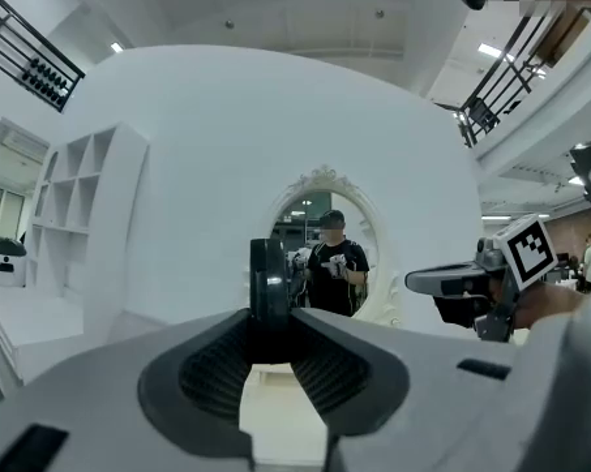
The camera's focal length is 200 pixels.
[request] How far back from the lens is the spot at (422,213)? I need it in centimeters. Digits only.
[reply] 81.7
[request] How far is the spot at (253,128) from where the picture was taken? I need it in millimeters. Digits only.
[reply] 936
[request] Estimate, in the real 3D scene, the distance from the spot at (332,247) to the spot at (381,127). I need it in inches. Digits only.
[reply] 26.0
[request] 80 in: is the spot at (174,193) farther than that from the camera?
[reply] no
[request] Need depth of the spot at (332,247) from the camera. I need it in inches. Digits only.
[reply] 32.8
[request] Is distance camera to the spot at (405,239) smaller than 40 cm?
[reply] no
